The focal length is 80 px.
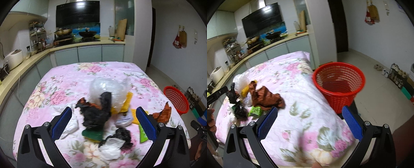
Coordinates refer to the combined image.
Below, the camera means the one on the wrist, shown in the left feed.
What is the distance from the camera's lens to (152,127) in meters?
0.062

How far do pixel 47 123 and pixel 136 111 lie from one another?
0.118 meters

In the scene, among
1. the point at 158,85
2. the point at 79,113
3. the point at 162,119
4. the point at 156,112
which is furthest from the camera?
the point at 158,85

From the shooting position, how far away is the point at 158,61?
1.899 m

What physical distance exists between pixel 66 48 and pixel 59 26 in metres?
0.654

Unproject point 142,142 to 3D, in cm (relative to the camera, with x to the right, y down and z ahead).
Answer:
(10.4, 14.9, 15.2)

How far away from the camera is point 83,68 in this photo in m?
0.472

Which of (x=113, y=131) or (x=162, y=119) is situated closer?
(x=162, y=119)

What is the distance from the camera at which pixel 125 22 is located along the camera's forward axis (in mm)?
904

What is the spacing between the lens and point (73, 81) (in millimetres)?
376

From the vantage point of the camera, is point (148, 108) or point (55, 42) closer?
point (148, 108)

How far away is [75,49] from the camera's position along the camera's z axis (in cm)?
101.2

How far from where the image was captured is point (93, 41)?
110.3cm

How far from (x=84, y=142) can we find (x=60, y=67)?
1.588 ft

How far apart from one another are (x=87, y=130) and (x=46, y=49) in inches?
58.73

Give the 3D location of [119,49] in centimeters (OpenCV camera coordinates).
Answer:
(25.7, -59.2, 117.3)

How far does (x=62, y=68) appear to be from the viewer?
46.2 cm

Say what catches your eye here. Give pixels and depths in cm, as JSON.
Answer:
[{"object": "floral quilt", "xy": [62, 82], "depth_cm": 36.1}, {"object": "yellow foam netting", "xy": [127, 103], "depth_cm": 19.2}, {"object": "black plastic bag", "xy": [95, 115], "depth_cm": 13.9}]
